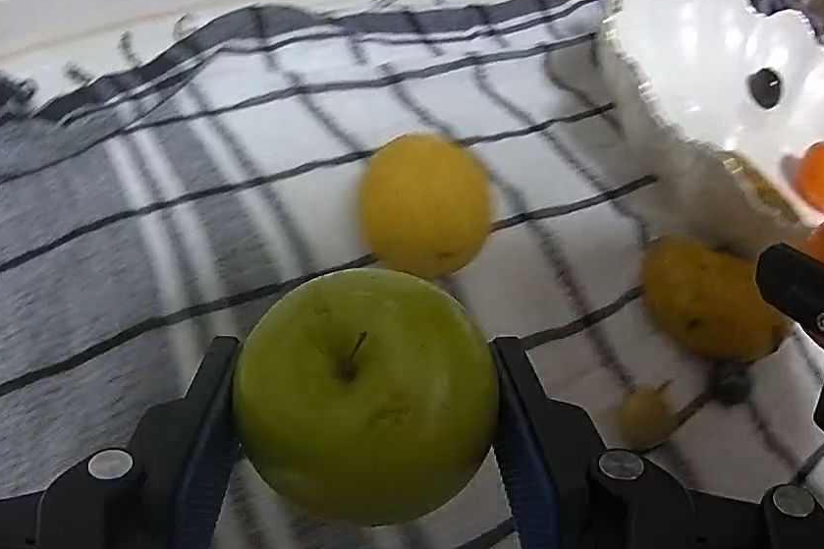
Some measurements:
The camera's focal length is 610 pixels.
(1) Does the green apple measure wider than 2.2 cm across? Write 1 for yes and 0 for no.
Solution: 1
(2) Now find how far the white scalloped bowl at pixel (679, 54) is from the green apple at pixel (362, 382).
Solution: About 38.5 cm apart.
